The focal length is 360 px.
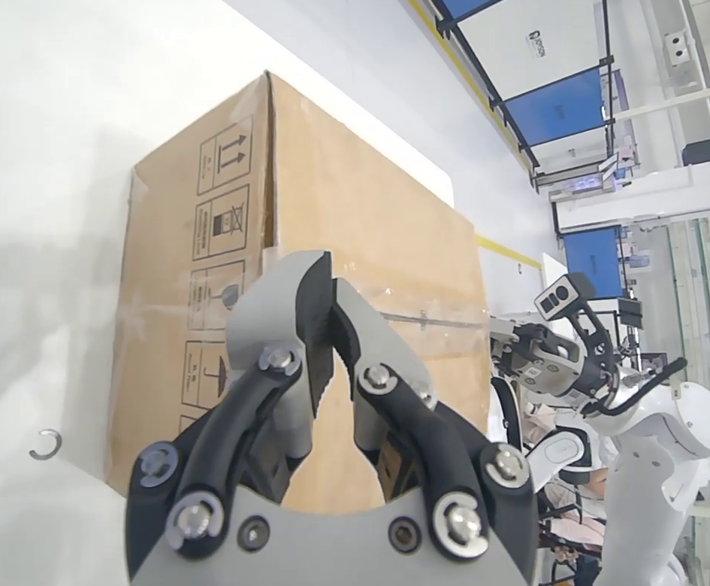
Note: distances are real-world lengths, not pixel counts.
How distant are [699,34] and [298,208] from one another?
6.46 metres

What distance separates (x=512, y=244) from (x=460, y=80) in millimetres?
1822

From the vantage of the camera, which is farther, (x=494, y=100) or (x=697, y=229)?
(x=697, y=229)

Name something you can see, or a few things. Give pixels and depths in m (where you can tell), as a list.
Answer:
- small metal C-shaped ring [44, 445]
- cardboard box [366, 223]: 0.227 m

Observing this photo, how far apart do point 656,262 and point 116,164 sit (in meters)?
7.11

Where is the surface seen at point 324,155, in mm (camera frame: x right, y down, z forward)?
(-17, -78, 199)

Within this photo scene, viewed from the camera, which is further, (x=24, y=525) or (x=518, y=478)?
(x=24, y=525)

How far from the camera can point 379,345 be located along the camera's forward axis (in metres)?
0.10

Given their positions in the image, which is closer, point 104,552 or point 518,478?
point 518,478

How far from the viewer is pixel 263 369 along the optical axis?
8.4 centimetres

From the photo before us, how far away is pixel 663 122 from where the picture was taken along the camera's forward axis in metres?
4.76

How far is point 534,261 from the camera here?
4.81 metres

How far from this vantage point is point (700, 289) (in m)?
5.20

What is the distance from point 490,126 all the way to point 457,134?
3.544ft

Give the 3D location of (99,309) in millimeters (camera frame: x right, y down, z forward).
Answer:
(-183, 12, 241)

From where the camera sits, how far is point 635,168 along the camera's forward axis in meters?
5.17

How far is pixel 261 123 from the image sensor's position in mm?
172

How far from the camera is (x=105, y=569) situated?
22.9 cm
